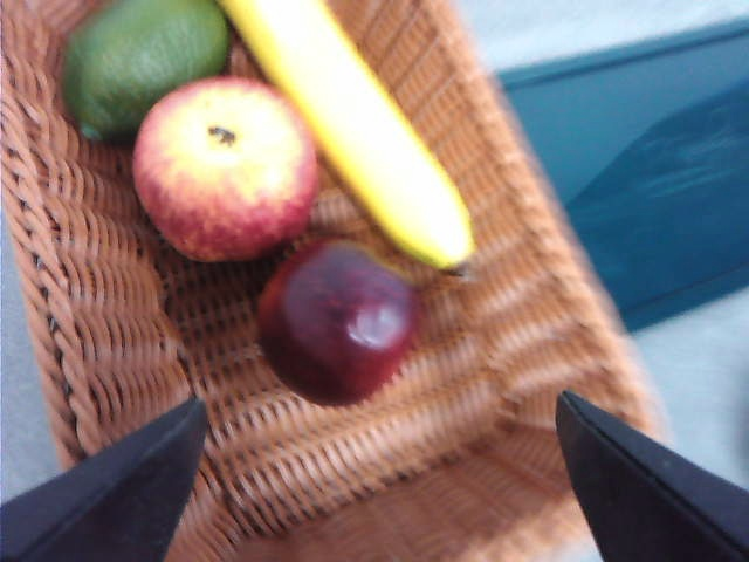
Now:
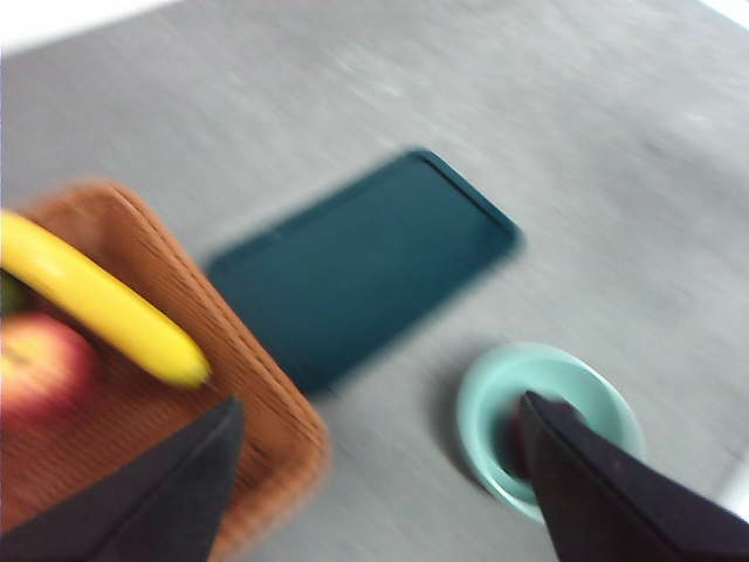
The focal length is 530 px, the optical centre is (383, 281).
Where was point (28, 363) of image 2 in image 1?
[232, 141]
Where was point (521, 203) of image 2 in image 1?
out of view
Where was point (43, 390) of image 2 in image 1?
[250, 193]
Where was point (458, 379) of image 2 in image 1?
out of view
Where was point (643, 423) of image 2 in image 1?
out of view
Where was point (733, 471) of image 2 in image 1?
out of view
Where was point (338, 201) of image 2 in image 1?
[664, 57]
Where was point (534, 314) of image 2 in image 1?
out of view
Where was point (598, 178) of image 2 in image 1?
out of view
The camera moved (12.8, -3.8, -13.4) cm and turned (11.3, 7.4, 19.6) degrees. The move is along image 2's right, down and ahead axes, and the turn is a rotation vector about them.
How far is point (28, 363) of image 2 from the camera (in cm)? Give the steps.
Same point in image 1: (232, 141)
Lens distortion: small
Without the rotation = (232, 141) rotated by (-11.3, -7.4, -19.6) degrees = (138, 314)
Disparity in x = 138 - 28 = 110 px
Pixels from centre = 138 - 383 = -245 px
Depth = (focal length * move right - pixels from centre * move ahead) / disparity = (530 * 12.8 - (-245) * (-13.4)) / 110 = (6784 - 3283) / 110 = 3501 / 110 = 31.8 cm
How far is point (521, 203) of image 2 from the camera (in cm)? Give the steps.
Same point in image 1: out of view, so can't triangulate
Depth: about 54.8 cm
